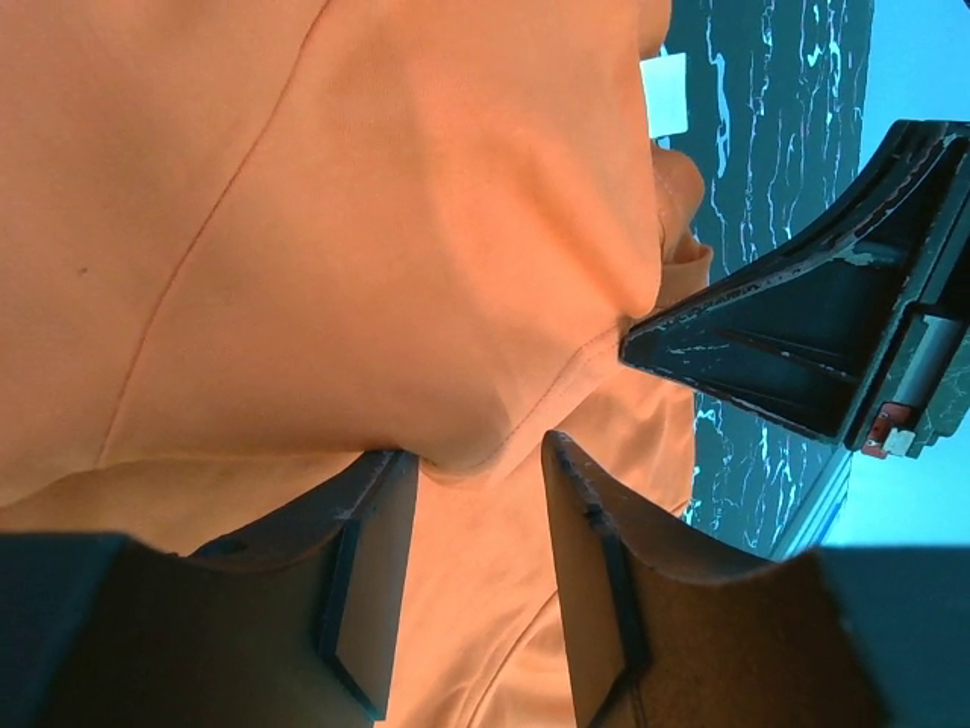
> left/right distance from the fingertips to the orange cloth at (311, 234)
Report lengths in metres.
left 0.035 m
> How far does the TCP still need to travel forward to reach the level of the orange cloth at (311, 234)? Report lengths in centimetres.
~1.8 cm
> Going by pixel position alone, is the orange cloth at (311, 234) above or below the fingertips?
above
